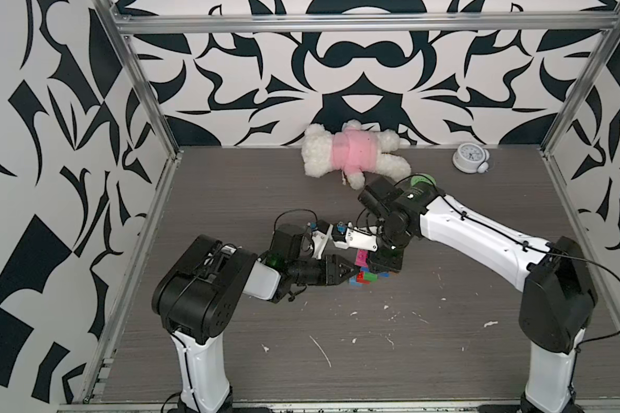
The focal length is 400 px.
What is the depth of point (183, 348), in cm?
55.2
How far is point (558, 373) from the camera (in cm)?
57.2
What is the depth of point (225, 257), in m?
0.59
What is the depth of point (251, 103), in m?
1.15
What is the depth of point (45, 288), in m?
0.75
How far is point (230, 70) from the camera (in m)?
1.06
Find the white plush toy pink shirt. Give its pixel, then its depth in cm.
(353, 150), 109.8 cm
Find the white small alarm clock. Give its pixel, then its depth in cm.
(471, 157), 116.0 cm
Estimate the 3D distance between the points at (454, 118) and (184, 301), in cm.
96.5
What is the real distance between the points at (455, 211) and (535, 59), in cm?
68.6
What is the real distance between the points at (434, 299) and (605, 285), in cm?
45.0
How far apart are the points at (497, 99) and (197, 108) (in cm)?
87.6
